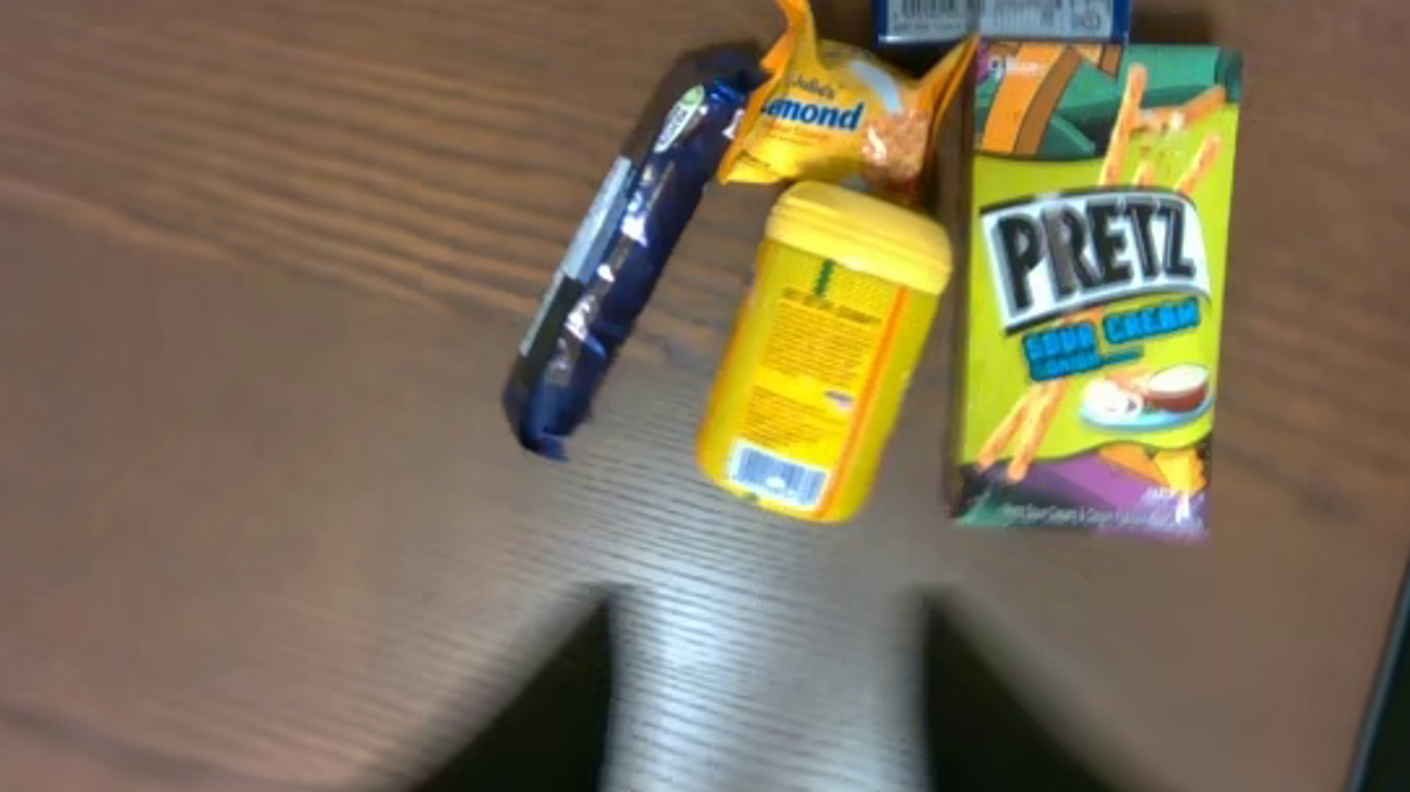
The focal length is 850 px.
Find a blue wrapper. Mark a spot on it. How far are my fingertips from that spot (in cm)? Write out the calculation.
Where the fingertips would meet: at (755, 629), depth: about 9.5 cm
Blue wrapper: at (660, 173), depth: about 26.6 cm
Ahead = object depth - fingertip depth = 26.6 - 9.5 = 17.1 cm
Right of the fingertips: about -3.1 cm
Down from the fingertips: about -8.3 cm
Total distance = sqrt(ahead^2 + right^2 + down^2) = sqrt(17.1^2 + (-3.1)^2 + (-8.3)^2) = 19.3 cm
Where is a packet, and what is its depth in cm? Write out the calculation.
Pixel: (1106, 118)
Edge pixels: (1079, 523), (1110, 48)
Span in pixels = sqrt((1110 - 1079)^2 + (523 - 48)^2) = 476 px
Physical span: about 14.6 cm
Depth = focal length * physical span / span in pixels = 850 * 14.6 / 476 = 26.1 cm
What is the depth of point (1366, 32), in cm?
27.3
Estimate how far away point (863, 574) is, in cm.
29.6
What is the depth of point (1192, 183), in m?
0.253
